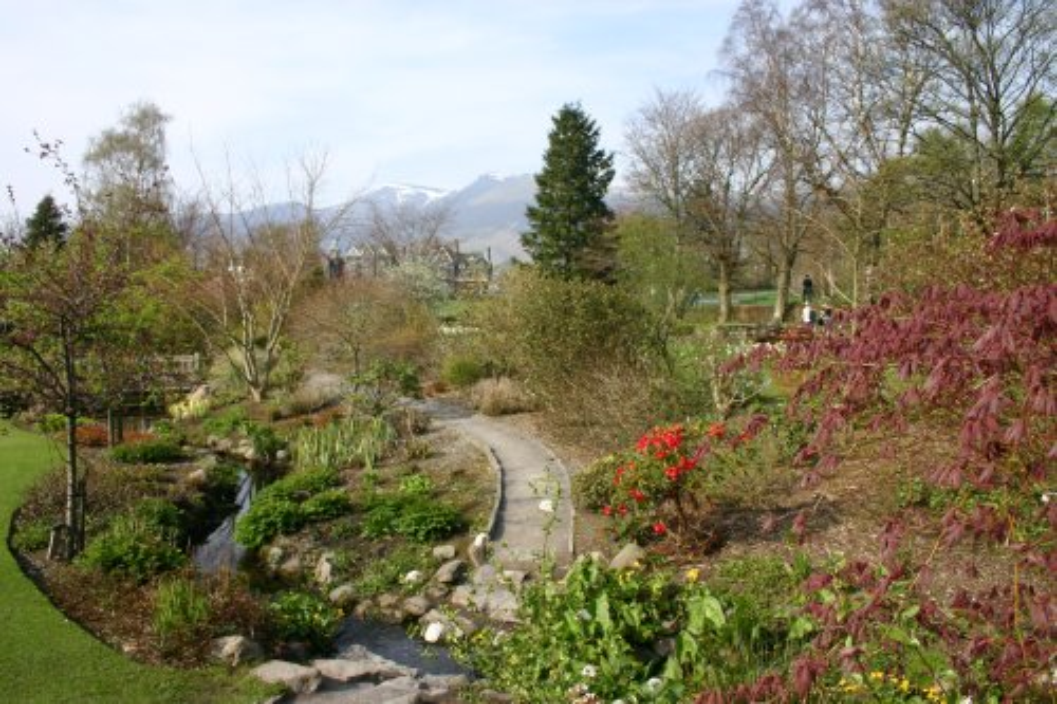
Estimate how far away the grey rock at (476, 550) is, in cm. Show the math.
Opposite edges: (481, 532), (474, 565)
True span ≈ 33.8 cm
Apparent span = √((481 − 474)² + (565 − 532)²) = 34 px
Focal length ≈ 860 px
Distance from the camera = focal length × true span / apparent span = 860 × 33.8 / 34 = 854.9 cm
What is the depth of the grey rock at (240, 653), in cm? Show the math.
Opposite edges: (211, 656), (261, 647)
True span ≈ 36.0 cm
Apparent span = √((261 − 211)² + (656 − 647)²) = 51 px
Distance from the camera = focal length × true span / apparent span = 860 × 36.0 / 51 = 607.1 cm
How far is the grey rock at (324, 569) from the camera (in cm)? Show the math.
Opposite edges: (323, 553), (324, 585)
True span ≈ 33.9 cm
Apparent span = √((324 − 323)² + (585 − 553)²) = 32 px
Distance from the camera = focal length × true span / apparent span = 860 × 33.9 / 32 = 911.1 cm
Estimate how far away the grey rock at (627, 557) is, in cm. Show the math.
Opposite edges: (612, 568), (636, 543)
True span ≈ 30.5 cm
Apparent span = √((636 − 612)² + (568 − 543)²) = 35 px
Distance from the camera = focal length × true span / apparent span = 860 × 30.5 / 35 = 749.4 cm
